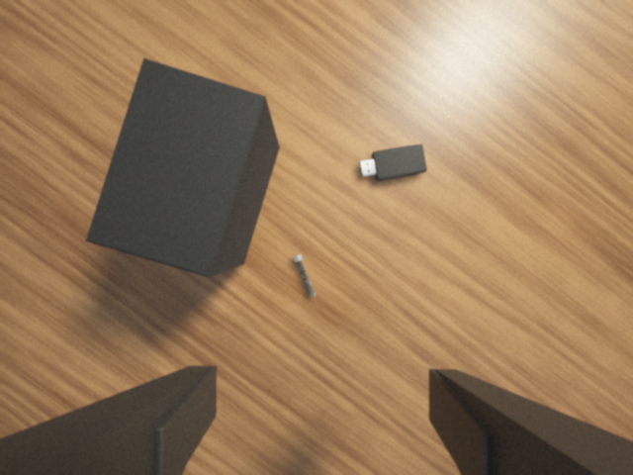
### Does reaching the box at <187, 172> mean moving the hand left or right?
Left.

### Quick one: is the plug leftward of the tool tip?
no

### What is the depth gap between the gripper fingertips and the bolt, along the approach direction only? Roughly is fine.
2 in forward.

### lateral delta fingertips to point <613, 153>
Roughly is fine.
Best guess: 6 in to the right.

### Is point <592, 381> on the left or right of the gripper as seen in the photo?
Looks like right.

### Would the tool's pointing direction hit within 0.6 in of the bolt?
no

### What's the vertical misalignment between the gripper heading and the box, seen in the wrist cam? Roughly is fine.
Just 3 in up.

